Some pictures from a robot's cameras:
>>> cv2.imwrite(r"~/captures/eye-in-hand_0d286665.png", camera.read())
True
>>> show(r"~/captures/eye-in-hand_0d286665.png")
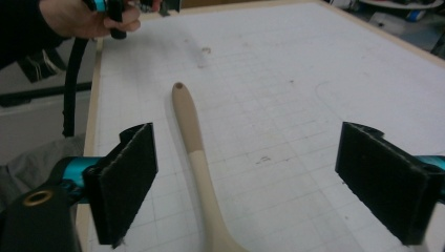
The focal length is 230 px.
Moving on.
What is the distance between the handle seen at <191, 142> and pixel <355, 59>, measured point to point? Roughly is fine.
roughly 31 centimeters

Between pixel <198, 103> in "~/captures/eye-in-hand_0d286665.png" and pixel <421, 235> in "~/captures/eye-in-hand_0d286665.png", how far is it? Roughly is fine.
roughly 25 centimeters

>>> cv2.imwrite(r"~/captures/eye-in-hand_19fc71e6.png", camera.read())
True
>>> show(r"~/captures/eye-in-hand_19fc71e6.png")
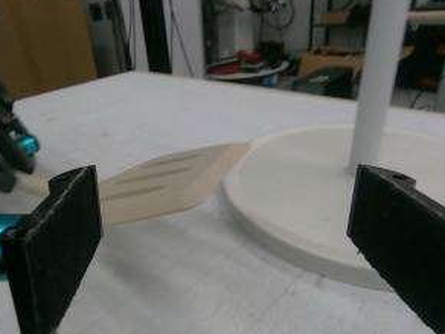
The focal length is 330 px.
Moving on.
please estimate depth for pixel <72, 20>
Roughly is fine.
roughly 181 centimeters

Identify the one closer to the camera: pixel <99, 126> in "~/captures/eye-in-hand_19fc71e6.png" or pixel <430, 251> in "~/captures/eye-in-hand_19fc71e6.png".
pixel <430, 251> in "~/captures/eye-in-hand_19fc71e6.png"

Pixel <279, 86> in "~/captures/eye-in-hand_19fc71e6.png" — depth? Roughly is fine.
roughly 299 centimeters

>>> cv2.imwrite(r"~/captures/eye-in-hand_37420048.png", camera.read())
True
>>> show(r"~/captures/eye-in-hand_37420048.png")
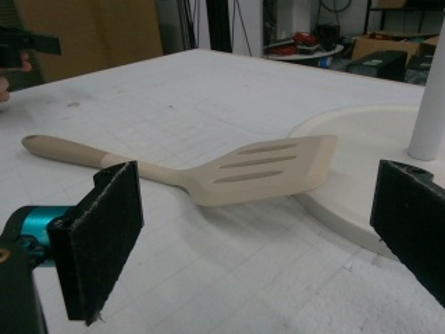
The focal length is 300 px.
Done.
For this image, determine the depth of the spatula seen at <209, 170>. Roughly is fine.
roughly 22 centimeters

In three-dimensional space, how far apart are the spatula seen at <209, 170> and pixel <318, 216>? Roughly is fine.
roughly 8 centimeters

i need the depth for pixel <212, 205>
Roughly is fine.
roughly 18 centimeters

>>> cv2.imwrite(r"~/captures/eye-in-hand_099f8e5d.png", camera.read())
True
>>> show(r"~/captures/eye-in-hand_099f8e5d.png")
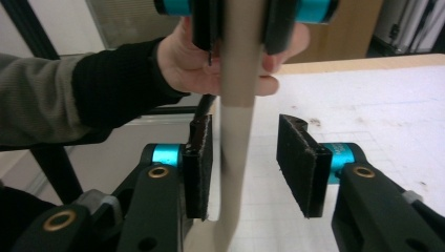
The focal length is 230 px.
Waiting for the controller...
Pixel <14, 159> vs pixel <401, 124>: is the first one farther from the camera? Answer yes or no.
yes

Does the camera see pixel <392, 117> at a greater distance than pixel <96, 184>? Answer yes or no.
no

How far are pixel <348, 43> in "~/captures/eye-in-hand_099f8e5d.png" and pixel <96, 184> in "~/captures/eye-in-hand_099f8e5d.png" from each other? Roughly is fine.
roughly 194 centimeters

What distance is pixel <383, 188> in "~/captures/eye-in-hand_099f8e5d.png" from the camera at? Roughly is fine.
roughly 6 centimeters

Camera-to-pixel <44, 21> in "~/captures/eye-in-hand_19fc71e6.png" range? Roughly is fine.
roughly 170 centimeters

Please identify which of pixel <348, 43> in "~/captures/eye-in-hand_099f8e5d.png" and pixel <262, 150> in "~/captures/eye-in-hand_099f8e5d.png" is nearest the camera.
pixel <262, 150> in "~/captures/eye-in-hand_099f8e5d.png"

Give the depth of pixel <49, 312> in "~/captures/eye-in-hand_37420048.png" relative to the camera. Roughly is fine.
roughly 15 centimeters

